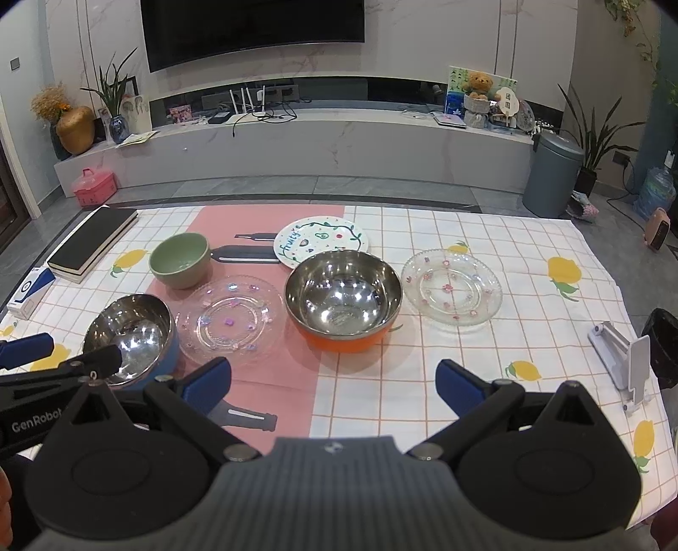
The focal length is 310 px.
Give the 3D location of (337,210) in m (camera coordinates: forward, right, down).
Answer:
(0.576, 0.007, -0.139)

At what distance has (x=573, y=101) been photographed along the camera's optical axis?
116.9 centimetres

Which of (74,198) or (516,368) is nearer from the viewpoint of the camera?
(516,368)

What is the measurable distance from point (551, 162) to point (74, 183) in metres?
2.74

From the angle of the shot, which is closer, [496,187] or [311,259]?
[311,259]

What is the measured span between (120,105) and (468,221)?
6.791 feet

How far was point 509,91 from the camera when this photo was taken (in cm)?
124.7

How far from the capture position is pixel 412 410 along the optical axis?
1.006ft

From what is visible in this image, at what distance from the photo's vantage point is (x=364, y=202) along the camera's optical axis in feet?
4.45

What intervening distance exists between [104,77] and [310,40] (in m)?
1.35

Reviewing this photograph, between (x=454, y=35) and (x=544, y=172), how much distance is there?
2.673 ft

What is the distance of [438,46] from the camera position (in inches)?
47.04

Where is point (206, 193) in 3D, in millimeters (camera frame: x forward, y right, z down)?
(1492, -656, -475)

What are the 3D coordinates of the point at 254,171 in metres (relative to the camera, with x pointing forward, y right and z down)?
(1.553, -0.418, -0.600)

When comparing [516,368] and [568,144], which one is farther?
[568,144]

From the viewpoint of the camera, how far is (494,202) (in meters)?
1.38

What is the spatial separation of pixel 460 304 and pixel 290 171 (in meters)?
1.35

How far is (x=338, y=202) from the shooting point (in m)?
1.36

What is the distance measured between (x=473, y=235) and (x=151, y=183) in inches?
72.39

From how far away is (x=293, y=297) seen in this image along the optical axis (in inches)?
13.56

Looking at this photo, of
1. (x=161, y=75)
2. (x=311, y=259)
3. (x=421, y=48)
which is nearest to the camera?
(x=311, y=259)

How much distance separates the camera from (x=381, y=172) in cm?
149.9

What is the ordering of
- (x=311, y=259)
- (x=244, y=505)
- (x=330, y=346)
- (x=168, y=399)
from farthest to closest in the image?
(x=311, y=259) → (x=330, y=346) → (x=168, y=399) → (x=244, y=505)
